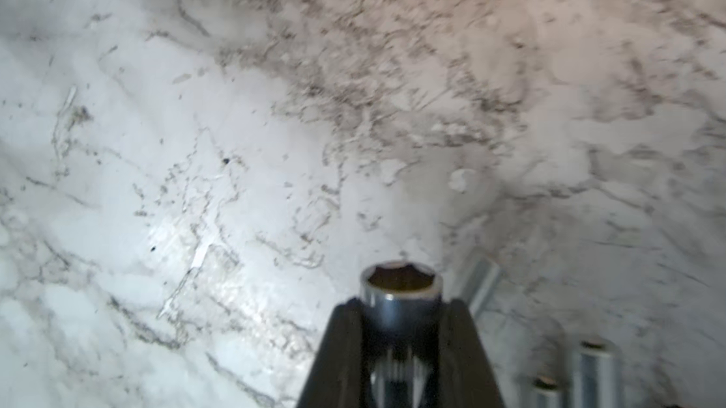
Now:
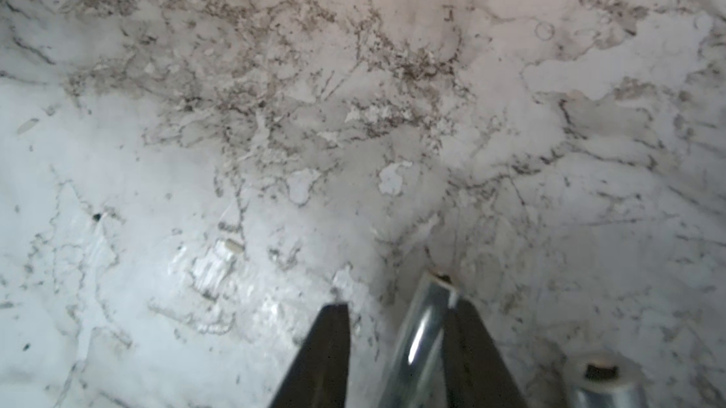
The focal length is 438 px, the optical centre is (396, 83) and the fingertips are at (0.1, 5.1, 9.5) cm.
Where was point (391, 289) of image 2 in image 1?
[445, 261]
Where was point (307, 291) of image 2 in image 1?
[382, 250]
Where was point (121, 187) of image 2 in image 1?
[249, 142]
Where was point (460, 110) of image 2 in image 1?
[517, 141]
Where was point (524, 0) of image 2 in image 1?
[577, 71]
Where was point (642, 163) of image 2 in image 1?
[642, 207]
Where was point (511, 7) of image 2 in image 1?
[567, 74]
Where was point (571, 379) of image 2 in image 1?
[570, 346]
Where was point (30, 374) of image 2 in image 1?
[153, 270]
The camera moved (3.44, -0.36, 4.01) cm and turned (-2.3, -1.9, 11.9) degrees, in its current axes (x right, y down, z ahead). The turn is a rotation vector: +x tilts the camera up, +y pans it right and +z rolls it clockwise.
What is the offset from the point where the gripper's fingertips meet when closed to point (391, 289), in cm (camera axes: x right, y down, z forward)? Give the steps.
In image 1: (445, 261)
Lens distortion: small
Without the rotation = (445, 261) rotated by (2.3, 1.9, -11.9) degrees = (492, 227)
Shift in x = 492 − 391 = 101 px
Pixels from centre = 492 − 396 = 96 px
Depth = (focal length × move right − pixels from centre × move ahead) ÷ shift = (438 × 3.44 − 96 × 4.01) ÷ 101 = (1506.72 − 384.96) ÷ 101 = 1121.76 ÷ 101 = 11.1 cm
Right of the camera ≈ -0.1 cm
Down from the camera ≈ 4.9 cm
Offset = (right, down, depth) − fingertips = (-0.1, 4.9, 11.1) − (0.1, 5.1, 9.5) = (-0.2, -0.2, 1.6) cm
Would the fingertips close on that exact spot? maybe
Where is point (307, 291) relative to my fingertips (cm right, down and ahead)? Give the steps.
In image 1: (382, 250)
Lens distortion: small
Without the rotation = (382, 250) rotated by (2.3, 1.9, -11.9) degrees = (429, 228)
Shift in x = 429 − 307 = 122 px
Pixels from centre = 429 − 396 = 33 px
Depth = (focal length × move right − pixels from centre × move ahead) ÷ shift = (438 × 3.44 − 33 × 4.01) ÷ 122 = (1506.72 − 132.33) ÷ 122 = 1374.39 ÷ 122 = 11.3 cm
Right of the camera ≈ -2.3 cm
Down from the camera ≈ 5.0 cm
Offset = (right, down, depth) − fingertips = (-2.3, 5.0, 11.3) − (0.1, 5.1, 9.5) = (-2.4, -0.1, 1.8) cm
Would the fingertips close on that exact spot? no
